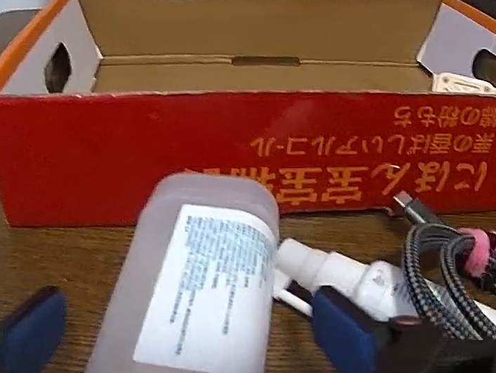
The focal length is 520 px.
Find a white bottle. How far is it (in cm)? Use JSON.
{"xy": [177, 360], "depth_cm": 10.6}
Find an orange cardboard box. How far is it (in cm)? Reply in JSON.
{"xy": [321, 57], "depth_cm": 44.8}
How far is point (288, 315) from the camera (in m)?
0.201
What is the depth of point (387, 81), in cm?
41.7
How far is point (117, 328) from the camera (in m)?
0.116
